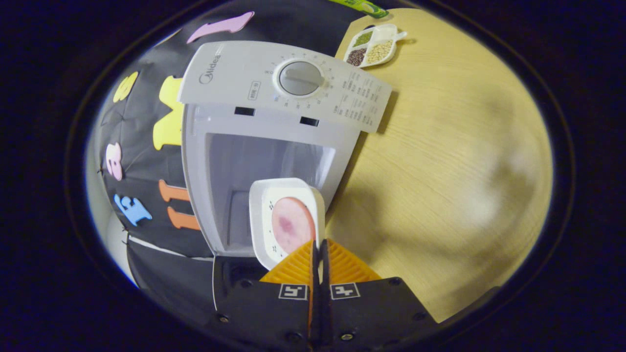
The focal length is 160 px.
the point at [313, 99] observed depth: 13.5 centimeters
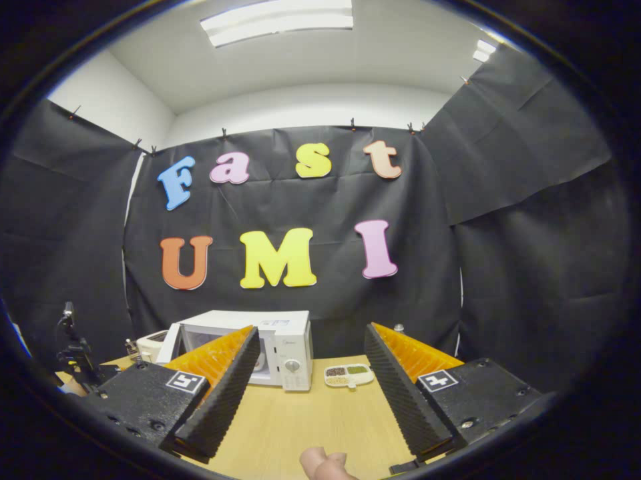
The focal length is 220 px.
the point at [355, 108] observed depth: 129.2 centimeters
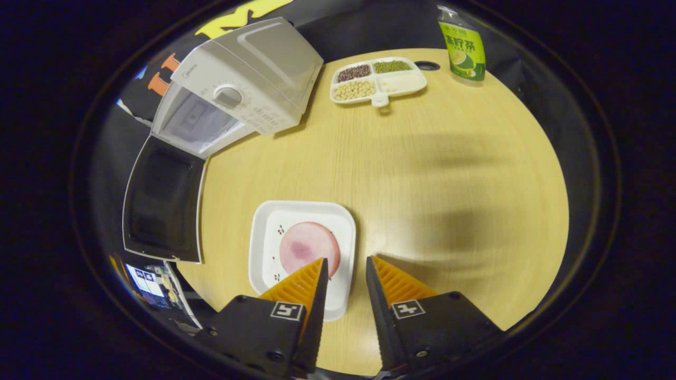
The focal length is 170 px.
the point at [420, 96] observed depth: 19.0 centimeters
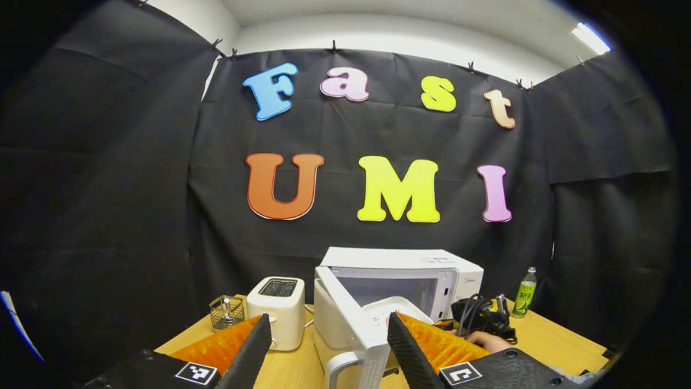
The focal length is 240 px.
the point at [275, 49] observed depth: 98.9 centimeters
